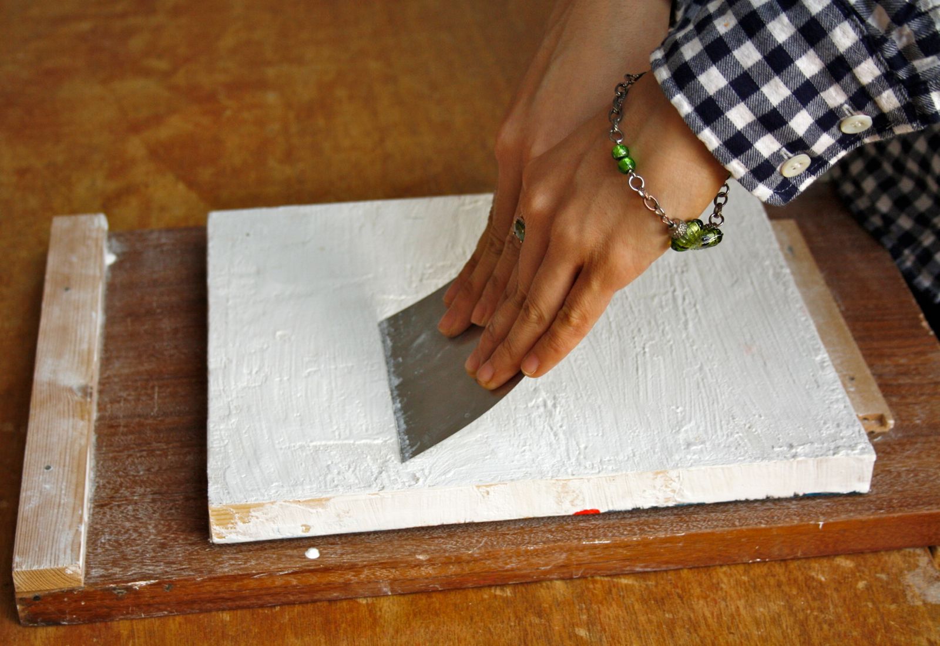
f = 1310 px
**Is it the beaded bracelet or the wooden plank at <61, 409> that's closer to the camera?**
the beaded bracelet

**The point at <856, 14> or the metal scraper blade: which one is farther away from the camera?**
the metal scraper blade

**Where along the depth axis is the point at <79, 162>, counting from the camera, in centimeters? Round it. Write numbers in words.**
eighty-nine centimetres

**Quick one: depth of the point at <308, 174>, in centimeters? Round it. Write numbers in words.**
eighty-nine centimetres

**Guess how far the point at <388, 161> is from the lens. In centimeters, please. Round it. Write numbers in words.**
ninety-one centimetres

